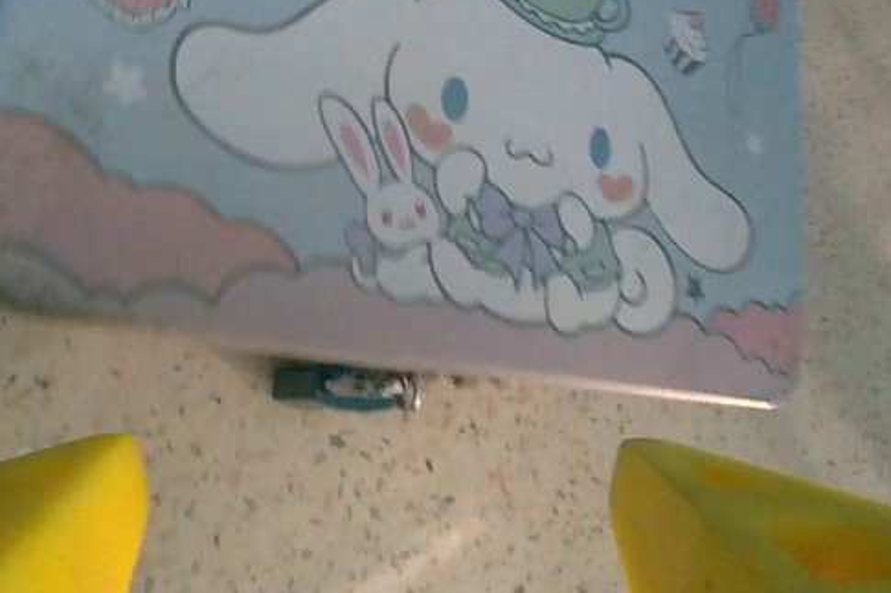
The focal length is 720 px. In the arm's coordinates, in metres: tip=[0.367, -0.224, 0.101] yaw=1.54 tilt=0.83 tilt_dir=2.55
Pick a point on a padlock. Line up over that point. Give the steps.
Padlock: at (344, 386)
Going straight down, the gripper lands at: (193, 422)
Gap right in the picture ≈ 0.025 m
Gap up in the picture ≈ 0.009 m
Picture right, in the arm's axes = (cos(yaw), sin(yaw)) = (cos(1.54), sin(1.54)) = (0.031, 1.000)
Picture up, in the arm's axes = (-sin(yaw), cos(yaw)) = (-1.000, 0.031)
Move = gap right * picture right + gap up * picture up = 0.025 * (0.031, 1.000) + 0.009 * (-1.000, 0.031) = (-0.008, 0.025) m
New position = tip + move = (0.367, -0.224) + (-0.008, 0.025) = (0.359, -0.199) m
Length of the move = sqrt((-0.008)^2 + 0.025^2) = 0.026 m
Already lined up (within 0.02 m)? 0.026 >= 0.02, so no
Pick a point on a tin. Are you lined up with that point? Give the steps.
Tin: at (386, 48)
Going straight down, the gripper lands at: (193, 422)
Gap right in the picture ≈ 0.007 m
Gap up in the picture ≈ 0.065 m
Picture right, in the arm's axes = (cos(yaw), sin(yaw)) = (cos(1.54), sin(1.54)) = (0.031, 1.000)
Picture up, in the arm's axes = (-sin(yaw), cos(yaw)) = (-1.000, 0.031)
Move = gap right * picture right + gap up * picture up = 0.007 * (0.031, 1.000) + 0.065 * (-1.000, 0.031) = (-0.065, 0.009) m
New position = tip + move = (0.367, -0.224) + (-0.065, 0.009) = (0.302, -0.215) m
Length of the move = sqrt((-0.065)^2 + 0.009^2) = 0.066 m
Lined up (within 0.02 m)? 0.066 >= 0.02, so no
